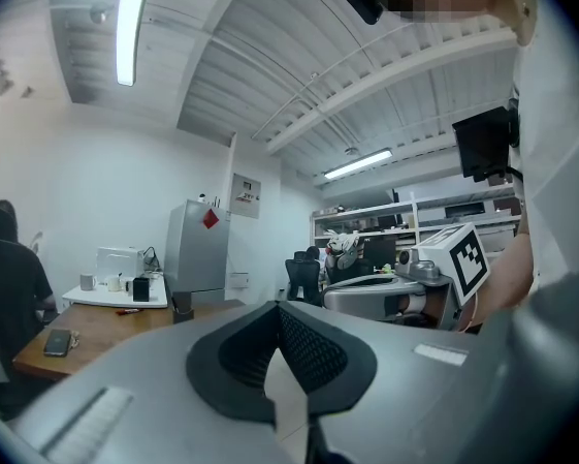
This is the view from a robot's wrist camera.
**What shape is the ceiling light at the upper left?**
It is a long, narrow rectangle.

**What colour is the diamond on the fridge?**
Red

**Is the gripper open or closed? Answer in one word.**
Open

**The spot at pixel (342,306) is how far from the spot at pixel (355,232), in m?**
Approx. 2.98 metres.

